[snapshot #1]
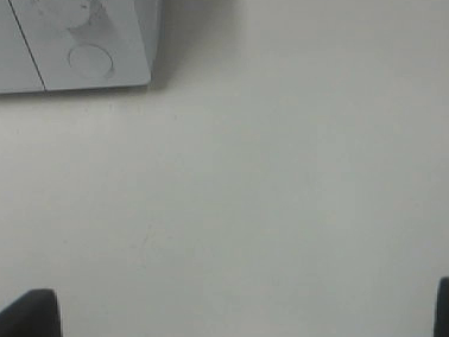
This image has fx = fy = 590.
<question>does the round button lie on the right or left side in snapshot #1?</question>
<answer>Left</answer>
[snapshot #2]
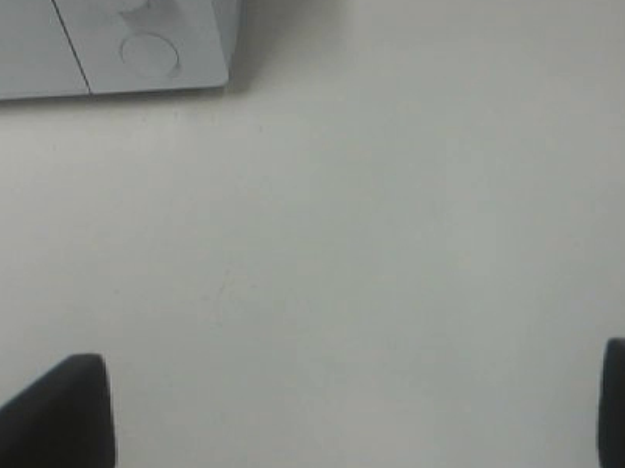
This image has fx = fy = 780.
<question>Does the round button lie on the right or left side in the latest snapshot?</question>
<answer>Left</answer>
